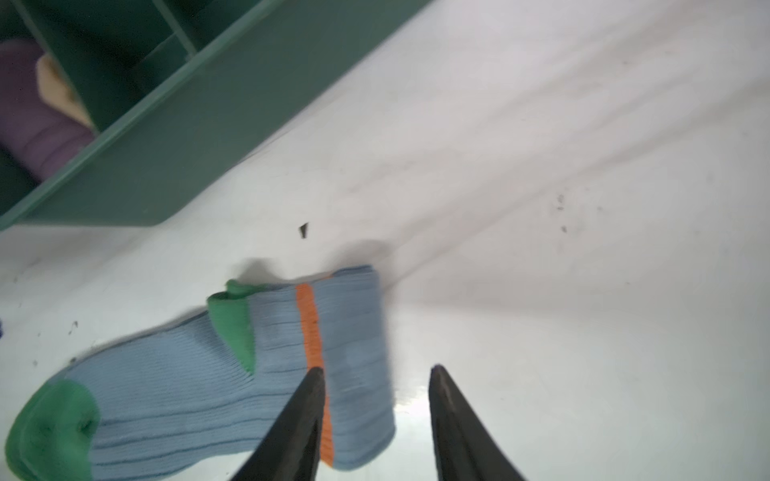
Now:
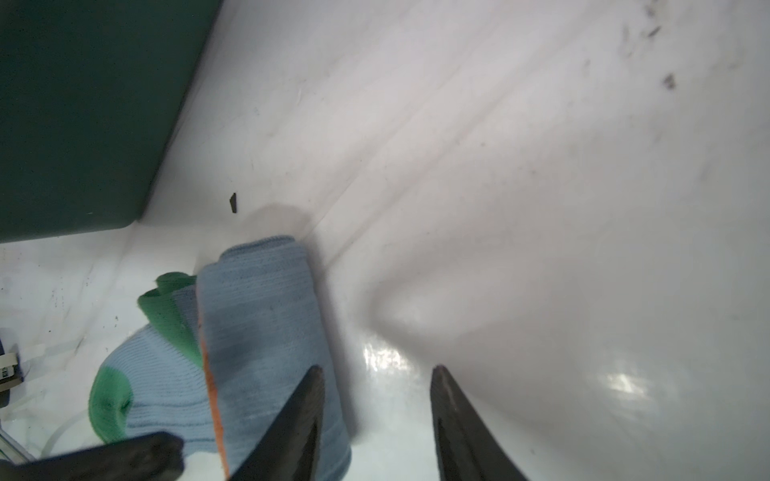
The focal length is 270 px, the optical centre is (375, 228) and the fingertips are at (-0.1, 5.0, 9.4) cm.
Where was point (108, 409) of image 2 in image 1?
[46, 434]
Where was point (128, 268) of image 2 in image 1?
[117, 269]
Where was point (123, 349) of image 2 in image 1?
[100, 358]
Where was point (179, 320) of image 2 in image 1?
[247, 322]
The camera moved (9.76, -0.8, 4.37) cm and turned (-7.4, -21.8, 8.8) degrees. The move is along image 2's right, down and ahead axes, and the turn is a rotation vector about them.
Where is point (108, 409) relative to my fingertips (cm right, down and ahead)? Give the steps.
Same point in image 1: (46, 434)
Lens distortion: small
With the camera's turn undone = (46, 434) rotated by (7.4, 21.8, -8.8) degrees = (259, 366)
Disparity in x = 259 - 108 = 151 px
Pixels from centre = 259 - 375 = -116 px
Depth = (focal length × move right - pixels from centre × move ahead) / disparity = (270 × 9.76 - (-116) × 4.37) / 151 = (2635.2 - (-506.92)) / 151 = 3142.12 / 151 = 20.8 cm
Right of the camera ≈ -20.6 cm
Down from the camera ≈ 13.1 cm
Offset = (right, down, depth) - fingertips = (-20.6, 13.1, 20.8) - (-0.1, 5.0, 9.4) = (-20.5, 8.1, 11.4) cm
Would the fingertips close on that exact spot? no
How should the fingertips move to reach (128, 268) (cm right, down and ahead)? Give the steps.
Same point in image 1: (117, 269)
Lens distortion: small
With the camera's turn undone = (117, 269) rotated by (7.4, 21.8, -8.8) degrees = (273, 252)
Disparity in x = 273 - 128 = 145 px
Pixels from centre = 273 - 375 = -102 px
Depth = (focal length × move right - pixels from centre × move ahead) / disparity = (270 × 9.76 - (-102) × 4.37) / 145 = (2635.2 - (-445.74)) / 145 = 3080.94 / 145 = 21.2 cm
Right of the camera ≈ -19.5 cm
Down from the camera ≈ 3.0 cm
Offset = (right, down, depth) - fingertips = (-19.5, 3.0, 21.2) - (-0.1, 5.0, 9.4) = (-19.4, -2.0, 11.8) cm
Would the fingertips close on that exact spot? no
